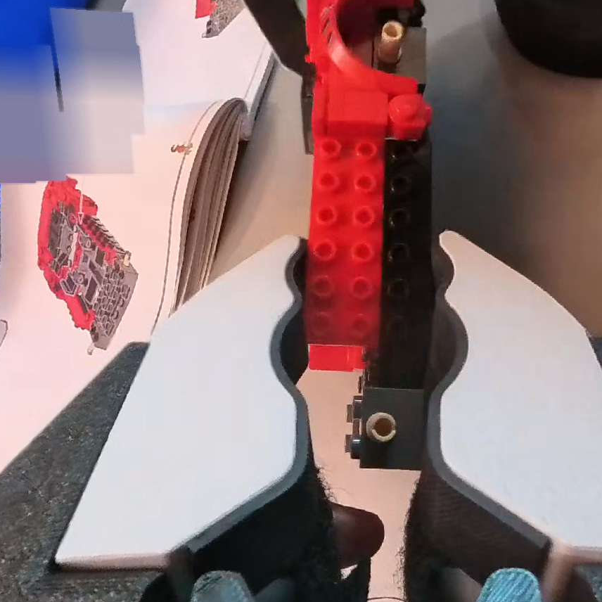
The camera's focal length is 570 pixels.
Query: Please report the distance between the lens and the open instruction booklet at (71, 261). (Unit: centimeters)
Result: 26.5 cm.
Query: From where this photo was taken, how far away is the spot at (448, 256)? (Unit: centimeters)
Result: 11.3 cm.
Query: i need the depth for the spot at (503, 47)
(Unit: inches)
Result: 7.2 in.
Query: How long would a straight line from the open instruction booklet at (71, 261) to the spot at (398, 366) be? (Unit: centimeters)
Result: 19.2 cm.
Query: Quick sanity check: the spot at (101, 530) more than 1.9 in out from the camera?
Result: Yes.
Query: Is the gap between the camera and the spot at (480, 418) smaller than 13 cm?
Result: Yes.
